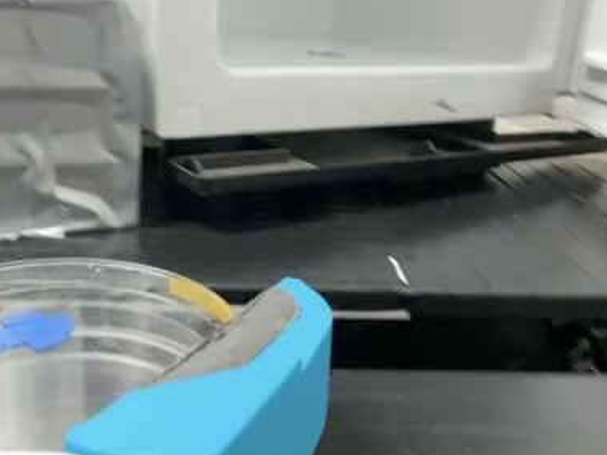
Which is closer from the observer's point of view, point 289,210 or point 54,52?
point 54,52

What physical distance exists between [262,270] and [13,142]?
13.0 cm

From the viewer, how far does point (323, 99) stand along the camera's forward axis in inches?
16.18

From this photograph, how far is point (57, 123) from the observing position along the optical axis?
32.5 cm

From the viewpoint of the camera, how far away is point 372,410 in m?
0.203

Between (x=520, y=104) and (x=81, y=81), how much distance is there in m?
0.317

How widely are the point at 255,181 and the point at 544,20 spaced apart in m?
0.282

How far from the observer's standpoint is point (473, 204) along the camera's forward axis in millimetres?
419

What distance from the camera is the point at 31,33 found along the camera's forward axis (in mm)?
309

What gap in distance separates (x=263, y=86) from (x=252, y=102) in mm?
11

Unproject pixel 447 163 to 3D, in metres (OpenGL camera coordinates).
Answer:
(0.087, 0.038, -0.426)

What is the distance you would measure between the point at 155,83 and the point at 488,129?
27.6 centimetres

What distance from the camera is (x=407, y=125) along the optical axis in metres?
0.480

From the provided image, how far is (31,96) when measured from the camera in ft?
1.040

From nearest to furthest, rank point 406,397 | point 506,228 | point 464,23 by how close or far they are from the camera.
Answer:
point 406,397 → point 506,228 → point 464,23

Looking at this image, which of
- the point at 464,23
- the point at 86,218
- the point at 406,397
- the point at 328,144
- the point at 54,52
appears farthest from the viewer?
the point at 464,23

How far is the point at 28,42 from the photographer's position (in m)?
0.309

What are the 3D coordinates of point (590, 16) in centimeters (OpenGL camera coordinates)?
(19.2, 14.2, -48.7)

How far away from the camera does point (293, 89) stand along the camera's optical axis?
398 millimetres

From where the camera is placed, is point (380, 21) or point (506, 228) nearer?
point (506, 228)

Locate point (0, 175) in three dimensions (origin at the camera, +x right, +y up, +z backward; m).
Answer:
(-0.141, 0.024, -0.323)

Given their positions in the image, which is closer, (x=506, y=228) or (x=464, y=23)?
(x=506, y=228)

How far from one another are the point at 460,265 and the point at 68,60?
0.663 ft
